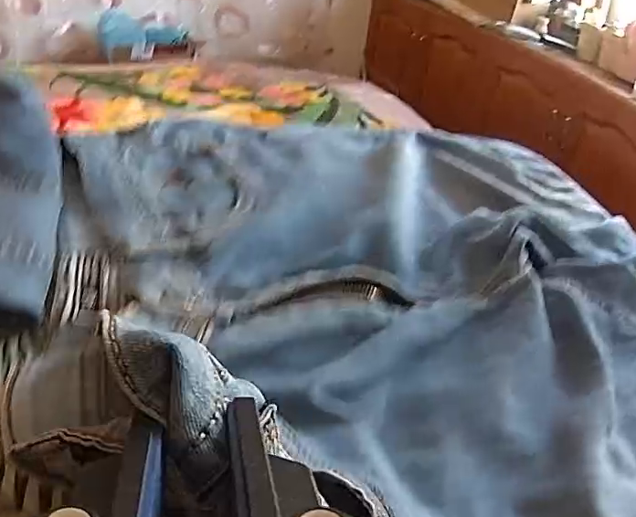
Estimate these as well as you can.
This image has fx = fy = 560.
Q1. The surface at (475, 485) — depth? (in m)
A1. 0.232 m.

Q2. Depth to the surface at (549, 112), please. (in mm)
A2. 1575 mm.

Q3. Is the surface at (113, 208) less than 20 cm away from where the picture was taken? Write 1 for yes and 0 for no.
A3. 0

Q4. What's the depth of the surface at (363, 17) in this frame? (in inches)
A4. 87.9 in.

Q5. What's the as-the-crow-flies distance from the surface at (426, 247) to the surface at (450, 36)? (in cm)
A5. 175.2 cm.

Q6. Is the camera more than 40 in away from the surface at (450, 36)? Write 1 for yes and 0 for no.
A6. 1

